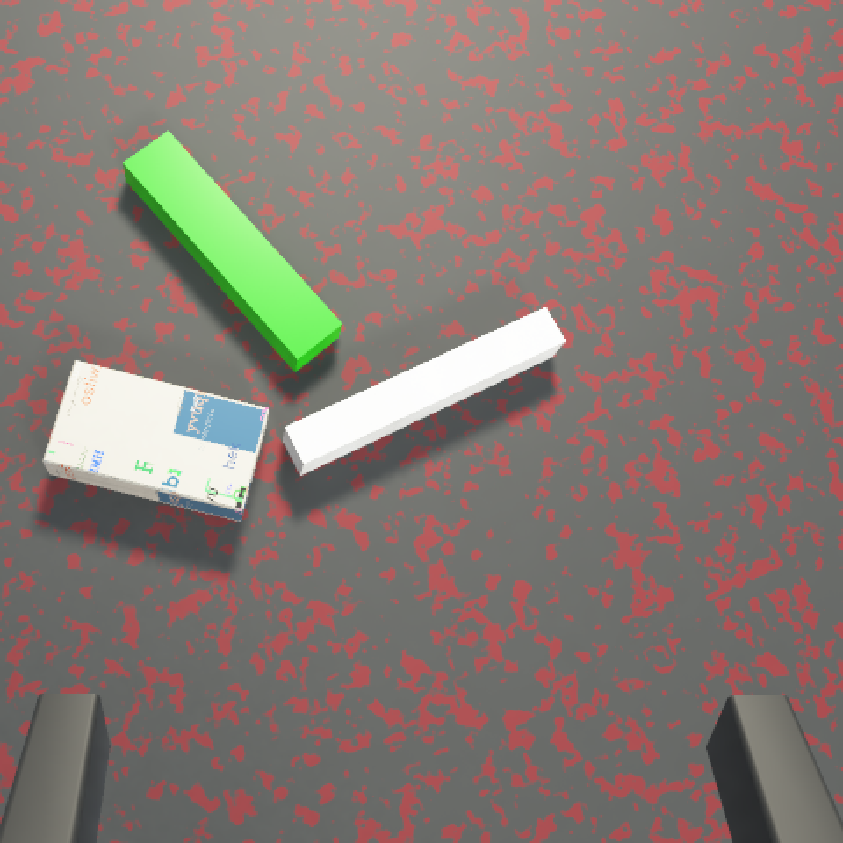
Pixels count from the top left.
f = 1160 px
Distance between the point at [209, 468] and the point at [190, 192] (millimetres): 126
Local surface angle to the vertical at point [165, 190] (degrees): 90
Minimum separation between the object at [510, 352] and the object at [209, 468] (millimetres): 8
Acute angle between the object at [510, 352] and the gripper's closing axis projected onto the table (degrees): 27
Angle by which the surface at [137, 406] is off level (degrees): 0
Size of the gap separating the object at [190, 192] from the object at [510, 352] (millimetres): 25
